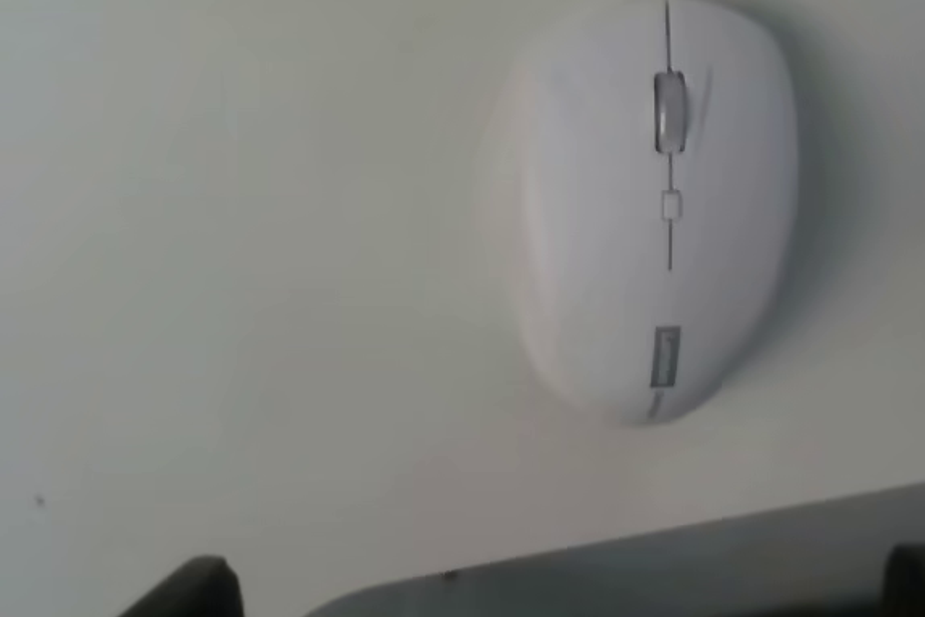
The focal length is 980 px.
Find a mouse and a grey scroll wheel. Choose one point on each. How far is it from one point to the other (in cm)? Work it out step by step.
Mouse: pixel (656, 155), depth ≈ 20.7 cm
Grey scroll wheel: pixel (671, 91), depth ≈ 20.6 cm
Difference across the image ≈ 1.3 cm
Depth difference = 20.7 − 20.6 = 0.1 cm
Straight-line distance = √(difference across the image² + depth difference²) = √(1.3² + 0.1²) = 1.3 cm
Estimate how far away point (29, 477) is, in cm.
25.5
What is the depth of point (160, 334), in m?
0.242
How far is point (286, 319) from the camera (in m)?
0.244
